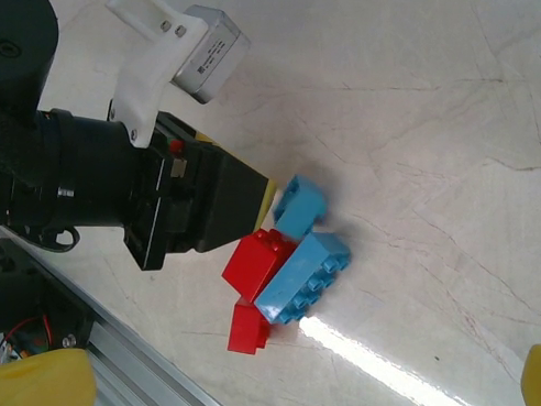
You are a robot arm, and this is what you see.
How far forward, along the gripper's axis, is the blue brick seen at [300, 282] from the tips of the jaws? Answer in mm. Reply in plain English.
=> The gripper's remaining advance to be level with the blue brick seen at [300, 282] is 153 millimetres.
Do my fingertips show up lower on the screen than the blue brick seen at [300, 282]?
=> Yes.
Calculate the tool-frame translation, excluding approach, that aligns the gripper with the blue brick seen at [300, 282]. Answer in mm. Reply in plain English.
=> In the gripper's frame, pointing the fingers straight at the blue brick seen at [300, 282] calls for a shift of 1 millimetre left and 89 millimetres down.
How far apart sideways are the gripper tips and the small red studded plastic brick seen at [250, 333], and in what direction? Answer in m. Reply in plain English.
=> To line the gripper up with the small red studded plastic brick seen at [250, 333], it needs to move 0.035 metres left.
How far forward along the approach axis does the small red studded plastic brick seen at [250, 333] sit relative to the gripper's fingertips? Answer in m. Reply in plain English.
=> Along the tool axis, the small red studded plastic brick seen at [250, 333] sits beyond the tool tip by 0.152 metres.
